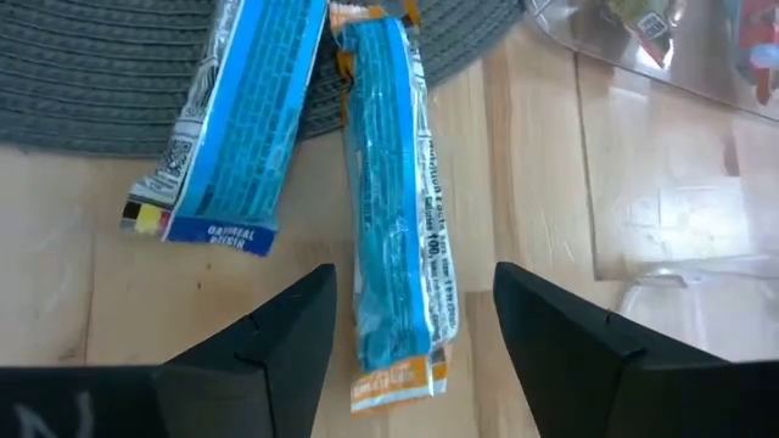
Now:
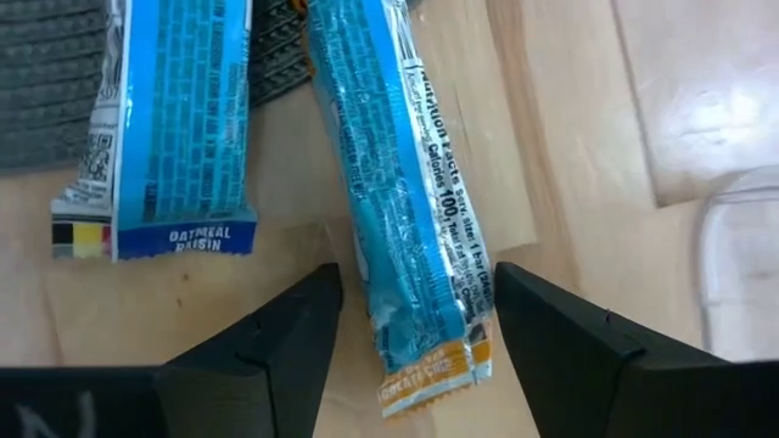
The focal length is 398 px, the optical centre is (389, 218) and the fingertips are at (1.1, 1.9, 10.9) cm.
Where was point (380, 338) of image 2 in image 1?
[361, 343]
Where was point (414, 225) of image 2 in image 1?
[404, 256]
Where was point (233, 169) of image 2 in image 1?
[272, 186]
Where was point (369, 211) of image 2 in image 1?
[373, 238]
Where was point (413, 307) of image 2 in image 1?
[393, 320]
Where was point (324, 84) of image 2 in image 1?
[354, 135]
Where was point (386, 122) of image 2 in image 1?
[397, 173]
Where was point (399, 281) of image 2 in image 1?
[386, 297]
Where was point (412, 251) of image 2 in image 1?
[399, 275]
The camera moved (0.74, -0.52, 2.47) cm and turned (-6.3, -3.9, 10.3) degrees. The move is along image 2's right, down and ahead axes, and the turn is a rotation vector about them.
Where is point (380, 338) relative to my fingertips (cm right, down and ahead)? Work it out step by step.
Same point in image 1: (361, 343)
Lens distortion: small
With the camera's turn undone = (361, 343) rotated by (6.3, 3.9, -10.3) degrees = (407, 297)
Disparity in y = 297 - 338 = -41 px
Pixels from centre = 297 - 218 = 79 px
Depth = (focal length * move down - pixels from centre * move ahead) / disparity = (398 * (-0.52) - 79 * 2.47) / (-41) = (-206.96 - 195.13) / (-41) = -402.09 / (-41) = 9.8 cm
Right of the camera = (x - centre x) * depth / focal length = (380 - 389) * 9.8 / 398 = -0.2 cm
Down from the camera = (y - centre y) * depth / focal length = (338 - 218) * 9.8 / 398 = 3.0 cm
Offset = (right, down, depth) - fingertips = (-0.2, 3.0, 9.8) - (1.1, 1.9, 10.9) = (-1.3, 1.1, -1.1) cm
Between the fingers? yes
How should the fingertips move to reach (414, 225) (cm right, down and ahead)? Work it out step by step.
Same point in image 1: (404, 256)
Lens distortion: small
With the camera's turn undone = (404, 256) rotated by (6.3, 3.9, -10.3) degrees = (434, 207)
Disparity in x = 434 - 414 = 20 px
Pixels from centre = 434 - 389 = 45 px
Depth = (focal length * move right - pixels from centre * move ahead) / disparity = (398 * 0.74 - 45 * 2.47) / 20 = (294.52 - 111.15) / 20 = 183.37 / 20 = 9.2 cm
Right of the camera = (x - centre x) * depth / focal length = (414 - 389) * 9.2 / 398 = 0.6 cm
Down from the camera = (y - centre y) * depth / focal length = (225 - 218) * 9.2 / 398 = 0.2 cm
Offset = (right, down, depth) - fingertips = (0.6, 0.2, 9.2) - (1.1, 1.9, 10.9) = (-0.5, -1.7, -1.7) cm
Between the fingers? no
